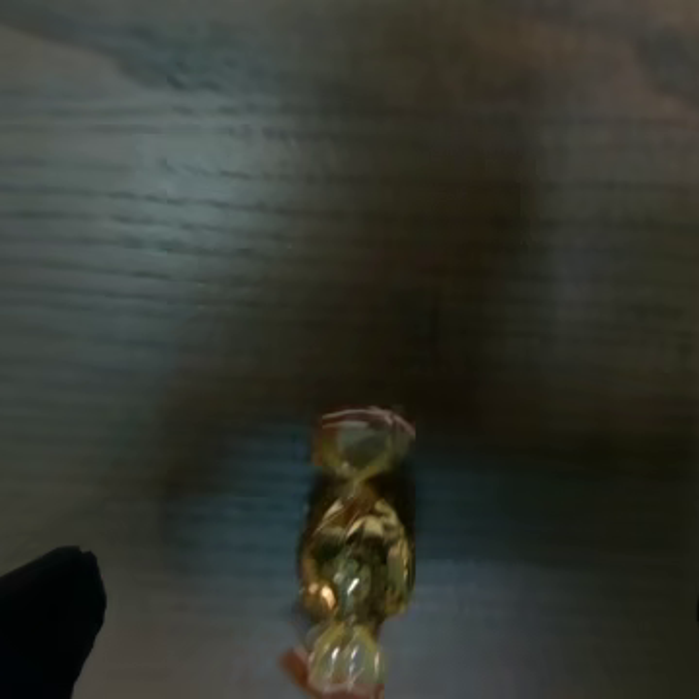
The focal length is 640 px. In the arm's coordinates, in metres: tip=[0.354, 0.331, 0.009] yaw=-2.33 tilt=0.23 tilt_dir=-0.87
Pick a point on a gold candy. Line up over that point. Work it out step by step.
Gold candy: at (354, 554)
Spot straight below the gripper: (412, 499)
Offset right in the image ~ -0.011 m
Offset up in the image ~ -0.006 m
Image right, in the arm's axes = (cos(yaw), sin(yaw)) = (cos(-2.33), sin(-2.33)) = (-0.688, -0.725)
Image up, in the arm's axes = (-sin(yaw), cos(yaw)) = (0.725, -0.688)
Move = offset right * image right + offset up * image up = -0.011 * (-0.688, -0.725) + (-0.006) * (0.725, -0.688) = (0.003, 0.012) m
Goal = tip + move = (0.354, 0.331) + (0.003, 0.012) = (0.357, 0.343) m
Distance to move = sqrt(0.003**2 + 0.012**2) = 0.012 m
Lined up already (within 0.02 m)? 0.012 < 0.02, so yes
